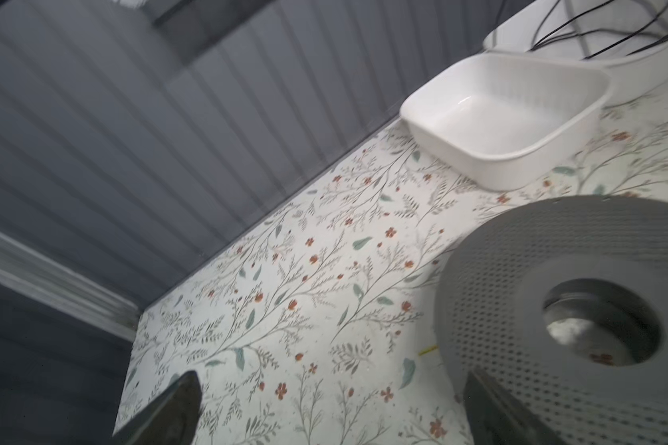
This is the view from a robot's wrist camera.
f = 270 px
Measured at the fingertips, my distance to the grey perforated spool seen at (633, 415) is 17 cm.
